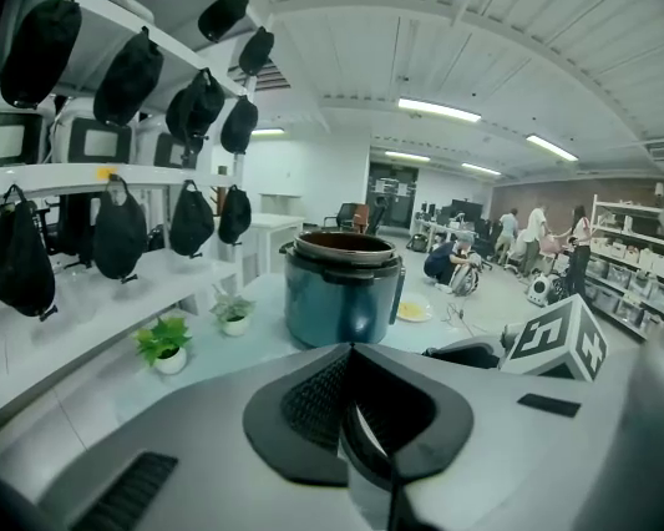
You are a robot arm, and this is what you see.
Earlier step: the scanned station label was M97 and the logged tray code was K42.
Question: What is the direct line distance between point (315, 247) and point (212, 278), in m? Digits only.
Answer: 0.70

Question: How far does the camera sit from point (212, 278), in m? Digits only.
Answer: 0.79

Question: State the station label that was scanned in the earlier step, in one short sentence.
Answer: The scanned station label was M97.

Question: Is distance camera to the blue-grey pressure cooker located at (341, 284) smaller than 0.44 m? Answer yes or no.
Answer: Yes.

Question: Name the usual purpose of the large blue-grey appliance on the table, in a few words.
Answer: Cooking food

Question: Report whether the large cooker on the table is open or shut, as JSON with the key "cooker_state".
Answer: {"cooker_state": "open"}

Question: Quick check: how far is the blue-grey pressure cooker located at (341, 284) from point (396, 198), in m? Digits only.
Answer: 5.16

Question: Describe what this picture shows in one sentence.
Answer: A gripper faces a table holding a blue-grey cooker, two small potted plants and a plate, in a bright workshop with shelves of hanging black bags and several people in the background.

